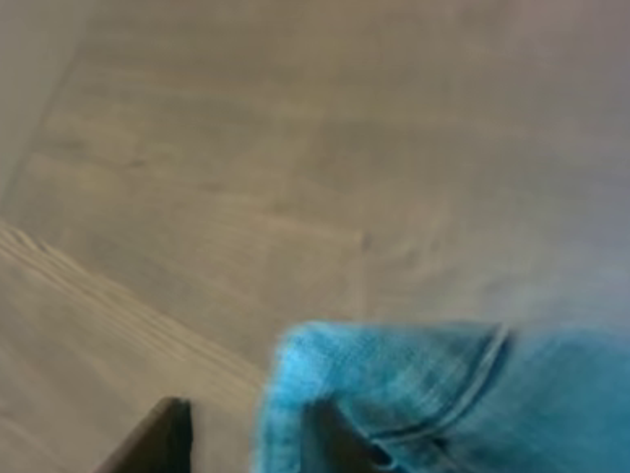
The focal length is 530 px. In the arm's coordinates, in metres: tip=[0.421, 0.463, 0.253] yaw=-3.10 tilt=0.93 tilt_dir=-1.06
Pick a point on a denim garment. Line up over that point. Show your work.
Denim garment: at (492, 416)
Going straight down, the gripper lands at: (473, 436)
Gap right in the image ≈ 0.011 m
Gap up in the image ≈ 0.010 m
Image right, in the arm's axes = (cos(yaw), sin(yaw)) = (cos(-3.10), sin(-3.10)) = (-0.999, -0.042)
Image up, in the arm's axes = (-sin(yaw), cos(yaw)) = (0.042, -0.999)
Move = gap right × image right + gap up × image up = 0.011 × (-0.999, -0.042) + 0.010 × (0.042, -0.999) = (-0.011, -0.010) m
Target = tip + move = (0.421, 0.463) + (-0.011, -0.010) = (0.410, 0.453) m
Distance to move = √((-0.011)² + (-0.010)²) = 0.015 m
Lined up already (within 0.02 m)? 0.015 < 0.02, so yes
